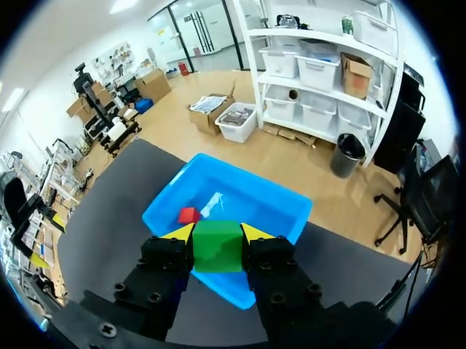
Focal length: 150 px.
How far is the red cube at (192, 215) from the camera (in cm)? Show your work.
True span ≈ 4.1 cm
Edge pixels: (178, 215), (200, 215)
Span in the image = 200 - 178 = 22 px
Distance from the camera = focal length * true span / span in the image = 150 * 4.1 / 22 = 28.0 cm
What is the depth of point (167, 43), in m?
2.849
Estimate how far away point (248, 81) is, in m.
2.237
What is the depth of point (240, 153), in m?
1.369
